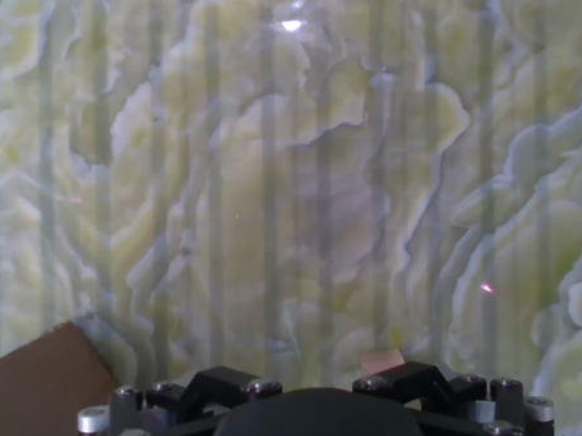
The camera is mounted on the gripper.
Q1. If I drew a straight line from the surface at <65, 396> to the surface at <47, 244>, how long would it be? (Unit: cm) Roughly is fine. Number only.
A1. 12

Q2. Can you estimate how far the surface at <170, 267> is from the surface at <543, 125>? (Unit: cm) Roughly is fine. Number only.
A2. 29

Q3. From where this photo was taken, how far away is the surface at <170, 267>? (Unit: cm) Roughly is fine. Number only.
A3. 43

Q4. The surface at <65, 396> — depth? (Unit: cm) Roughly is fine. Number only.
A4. 36

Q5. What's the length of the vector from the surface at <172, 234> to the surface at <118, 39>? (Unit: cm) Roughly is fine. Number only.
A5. 15

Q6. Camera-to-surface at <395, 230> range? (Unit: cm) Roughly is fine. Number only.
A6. 42

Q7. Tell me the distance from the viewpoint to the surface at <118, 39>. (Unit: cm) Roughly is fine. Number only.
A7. 43

